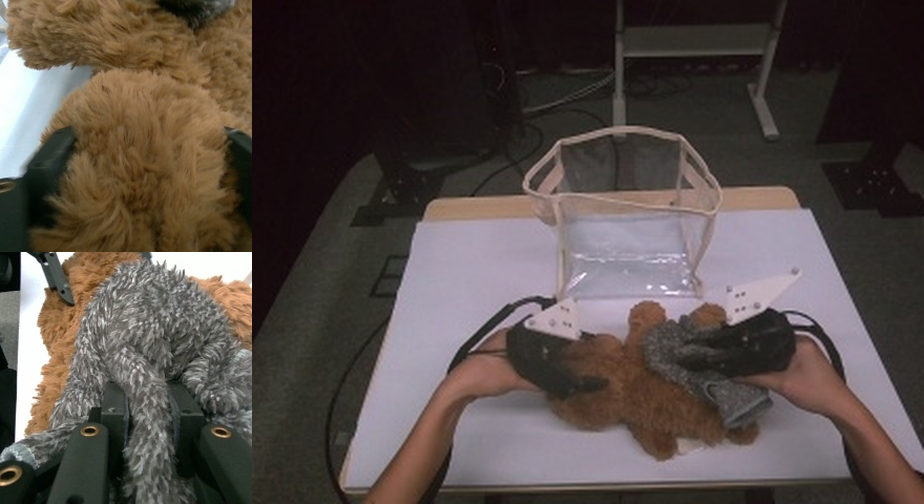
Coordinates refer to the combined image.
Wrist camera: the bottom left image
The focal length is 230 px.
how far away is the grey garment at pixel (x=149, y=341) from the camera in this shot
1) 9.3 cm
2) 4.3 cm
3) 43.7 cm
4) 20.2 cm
1
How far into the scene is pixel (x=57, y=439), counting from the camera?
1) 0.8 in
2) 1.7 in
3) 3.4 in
3
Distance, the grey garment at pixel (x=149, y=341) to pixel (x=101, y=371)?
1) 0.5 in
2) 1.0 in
2
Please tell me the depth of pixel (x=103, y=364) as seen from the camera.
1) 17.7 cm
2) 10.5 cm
2
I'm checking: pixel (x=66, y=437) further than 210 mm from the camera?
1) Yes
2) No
2
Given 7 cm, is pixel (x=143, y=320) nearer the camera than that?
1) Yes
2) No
2
